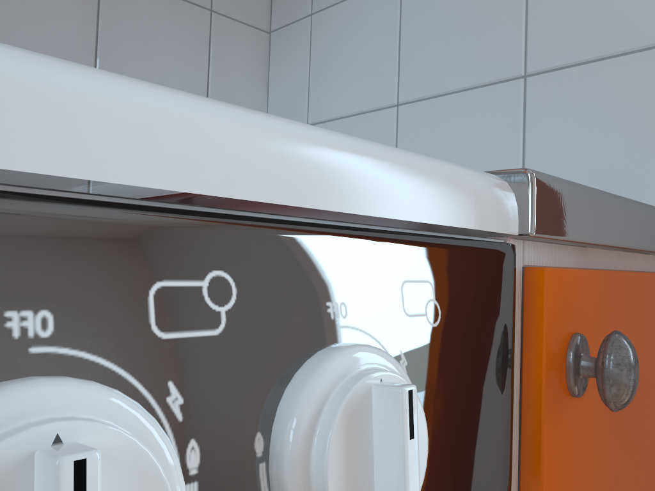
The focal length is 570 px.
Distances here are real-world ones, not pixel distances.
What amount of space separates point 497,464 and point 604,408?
0.13 m

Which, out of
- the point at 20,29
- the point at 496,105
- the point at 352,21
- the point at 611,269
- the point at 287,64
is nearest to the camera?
the point at 611,269

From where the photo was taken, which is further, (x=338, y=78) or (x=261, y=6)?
(x=261, y=6)

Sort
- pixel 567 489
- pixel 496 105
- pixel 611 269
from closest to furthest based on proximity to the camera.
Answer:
pixel 567 489 < pixel 611 269 < pixel 496 105

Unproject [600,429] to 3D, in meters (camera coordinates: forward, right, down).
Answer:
(0.33, 0.17, 0.11)

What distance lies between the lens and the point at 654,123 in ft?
1.83

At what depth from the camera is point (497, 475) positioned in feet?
0.78

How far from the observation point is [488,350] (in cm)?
23

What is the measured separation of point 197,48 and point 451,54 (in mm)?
417

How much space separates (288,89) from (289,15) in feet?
0.44

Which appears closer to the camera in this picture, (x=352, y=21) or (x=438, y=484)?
(x=438, y=484)

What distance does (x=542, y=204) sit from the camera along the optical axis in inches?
10.9

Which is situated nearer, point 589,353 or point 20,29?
point 589,353

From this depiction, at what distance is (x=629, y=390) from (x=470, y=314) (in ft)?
0.38

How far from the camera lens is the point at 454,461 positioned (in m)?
0.21

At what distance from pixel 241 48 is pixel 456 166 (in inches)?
32.4

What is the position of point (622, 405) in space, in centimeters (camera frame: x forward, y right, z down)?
(28, 15, 8)

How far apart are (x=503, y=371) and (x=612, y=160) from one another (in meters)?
0.43

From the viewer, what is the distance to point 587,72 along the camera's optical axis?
61cm

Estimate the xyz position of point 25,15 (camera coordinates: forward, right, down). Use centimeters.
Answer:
(74, -37, -29)

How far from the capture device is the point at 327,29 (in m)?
0.91

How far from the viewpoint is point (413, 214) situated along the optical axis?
21 cm

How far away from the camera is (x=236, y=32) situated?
0.97m
